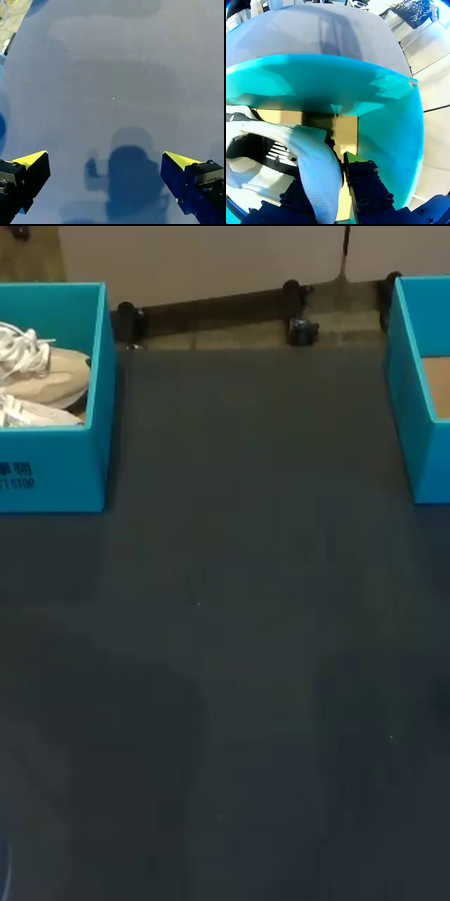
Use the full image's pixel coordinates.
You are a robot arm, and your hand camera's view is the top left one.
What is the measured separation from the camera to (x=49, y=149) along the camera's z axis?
0.285m

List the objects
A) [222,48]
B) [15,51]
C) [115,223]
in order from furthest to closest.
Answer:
[15,51], [222,48], [115,223]

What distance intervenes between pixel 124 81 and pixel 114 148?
0.404 ft

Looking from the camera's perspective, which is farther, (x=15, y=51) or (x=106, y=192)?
(x=15, y=51)

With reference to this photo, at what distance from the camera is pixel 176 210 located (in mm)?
233

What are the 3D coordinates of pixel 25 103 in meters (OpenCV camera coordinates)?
(-0.193, -0.016, 0.312)

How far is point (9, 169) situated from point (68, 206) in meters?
0.248

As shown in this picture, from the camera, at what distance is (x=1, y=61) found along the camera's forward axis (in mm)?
604

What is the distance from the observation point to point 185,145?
0.254 metres

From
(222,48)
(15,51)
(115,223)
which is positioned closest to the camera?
(115,223)

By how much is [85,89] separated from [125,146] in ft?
0.429

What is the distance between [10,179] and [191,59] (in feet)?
1.105

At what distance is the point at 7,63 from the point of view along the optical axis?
1.128ft

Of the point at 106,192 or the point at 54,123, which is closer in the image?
the point at 106,192

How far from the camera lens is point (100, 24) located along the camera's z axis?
324 mm

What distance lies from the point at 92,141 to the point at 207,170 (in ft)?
0.733

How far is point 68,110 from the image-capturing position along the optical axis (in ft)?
0.966

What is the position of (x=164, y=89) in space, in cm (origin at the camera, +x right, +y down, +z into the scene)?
(9.8, -4.1, 27.8)

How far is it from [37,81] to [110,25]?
8.20 inches

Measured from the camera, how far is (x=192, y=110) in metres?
0.263

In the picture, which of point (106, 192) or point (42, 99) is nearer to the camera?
point (106, 192)

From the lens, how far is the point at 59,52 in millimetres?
324

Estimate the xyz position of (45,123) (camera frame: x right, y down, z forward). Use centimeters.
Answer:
(-13.4, 2.5, 29.6)
